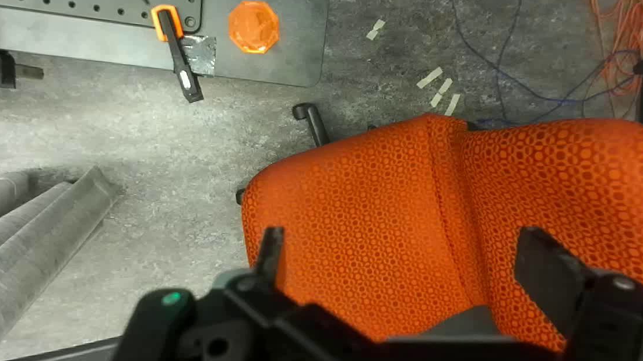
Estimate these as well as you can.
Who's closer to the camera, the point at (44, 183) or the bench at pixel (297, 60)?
the bench at pixel (297, 60)
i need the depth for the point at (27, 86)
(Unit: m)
~1.16 meters
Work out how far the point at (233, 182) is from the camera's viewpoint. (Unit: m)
~1.34 meters
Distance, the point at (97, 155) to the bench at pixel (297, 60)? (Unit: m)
~0.93 meters
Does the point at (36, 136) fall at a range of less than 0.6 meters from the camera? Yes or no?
no
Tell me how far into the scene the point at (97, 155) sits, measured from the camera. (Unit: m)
~1.24 meters
